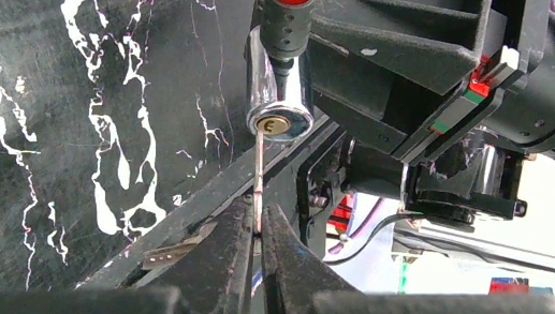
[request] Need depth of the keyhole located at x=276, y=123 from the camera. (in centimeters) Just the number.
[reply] 16.7
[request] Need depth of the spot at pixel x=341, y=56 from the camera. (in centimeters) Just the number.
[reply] 20.5
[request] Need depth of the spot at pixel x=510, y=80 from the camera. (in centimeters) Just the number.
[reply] 16.8
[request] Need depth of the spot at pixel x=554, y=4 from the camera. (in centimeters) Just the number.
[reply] 20.1
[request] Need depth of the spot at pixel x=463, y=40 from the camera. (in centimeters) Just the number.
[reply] 17.6
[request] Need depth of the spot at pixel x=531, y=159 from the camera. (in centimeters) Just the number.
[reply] 36.2
